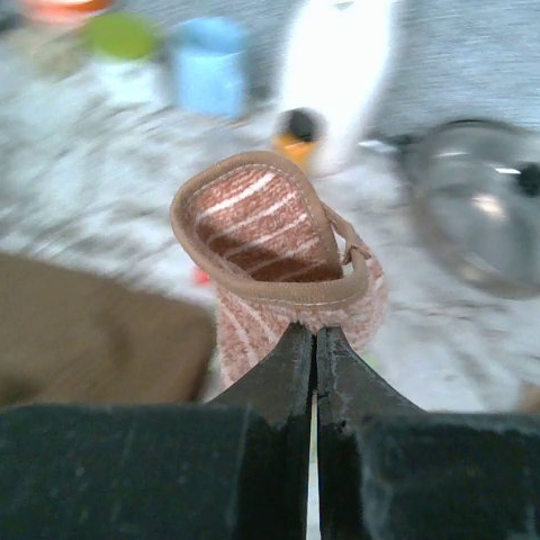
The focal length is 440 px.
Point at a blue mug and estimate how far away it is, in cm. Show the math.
Position in the image: (208, 45)
Edge pixels: (171, 69), (244, 67)
Size in the image = √((244 - 171)² + (69 - 67)²) = 73 px
Actual size ≈ 9.2 cm
Distance from the camera = focal length × actual size / size in the image = 440 × 9.2 / 73 = 55.5 cm
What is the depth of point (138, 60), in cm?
52.1
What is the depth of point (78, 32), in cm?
57.7
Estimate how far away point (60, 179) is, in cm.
50.3
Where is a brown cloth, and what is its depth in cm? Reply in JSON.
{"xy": [53, 334], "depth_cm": 41.7}
